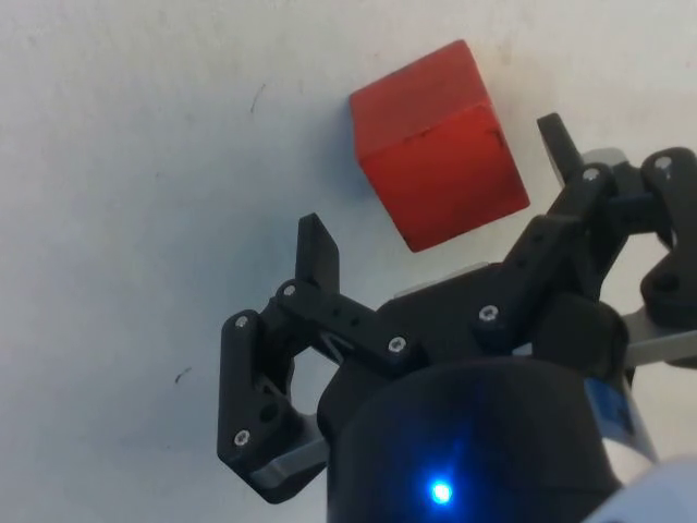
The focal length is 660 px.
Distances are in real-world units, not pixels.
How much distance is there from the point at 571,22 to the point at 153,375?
0.890ft

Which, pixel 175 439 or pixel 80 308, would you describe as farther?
pixel 175 439

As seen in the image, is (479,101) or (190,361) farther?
(190,361)

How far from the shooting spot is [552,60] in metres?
0.262

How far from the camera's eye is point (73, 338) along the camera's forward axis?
0.347m

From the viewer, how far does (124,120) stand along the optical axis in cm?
26.8

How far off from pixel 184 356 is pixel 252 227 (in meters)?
0.097

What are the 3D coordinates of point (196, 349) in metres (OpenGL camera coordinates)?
(-0.083, -0.041, -0.357)

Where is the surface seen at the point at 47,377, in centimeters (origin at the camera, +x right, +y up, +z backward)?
(-16.6, -5.7, -36.6)

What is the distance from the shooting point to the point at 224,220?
0.303 meters

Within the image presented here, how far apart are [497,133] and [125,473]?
0.334 metres

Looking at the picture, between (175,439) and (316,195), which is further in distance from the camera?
(175,439)

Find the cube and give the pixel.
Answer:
(439, 142)

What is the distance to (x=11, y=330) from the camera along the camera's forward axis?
0.341m

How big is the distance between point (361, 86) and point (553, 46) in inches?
2.99

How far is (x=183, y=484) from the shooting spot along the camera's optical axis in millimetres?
440

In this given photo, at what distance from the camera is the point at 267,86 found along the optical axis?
10.31 inches

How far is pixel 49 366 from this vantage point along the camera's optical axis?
1.182 feet
